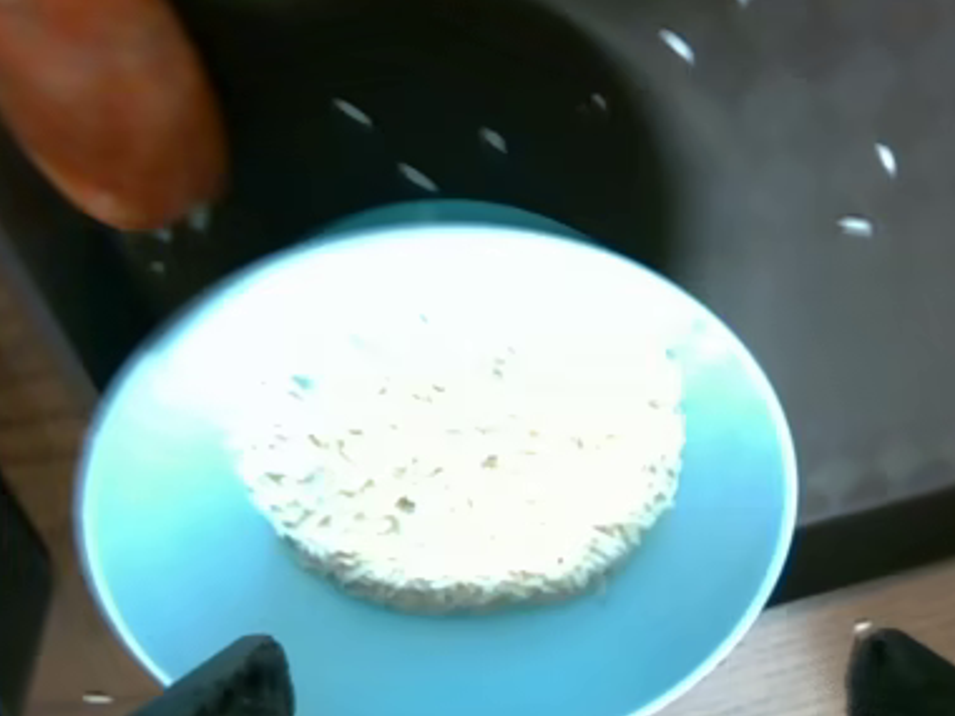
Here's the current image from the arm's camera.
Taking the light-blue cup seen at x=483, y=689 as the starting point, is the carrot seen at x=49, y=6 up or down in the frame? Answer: up
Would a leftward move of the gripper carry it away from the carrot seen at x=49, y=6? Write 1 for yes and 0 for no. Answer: 0
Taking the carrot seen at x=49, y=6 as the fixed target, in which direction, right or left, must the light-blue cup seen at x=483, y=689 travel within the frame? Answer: left
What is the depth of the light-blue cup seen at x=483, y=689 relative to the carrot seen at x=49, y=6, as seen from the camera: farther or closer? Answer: farther
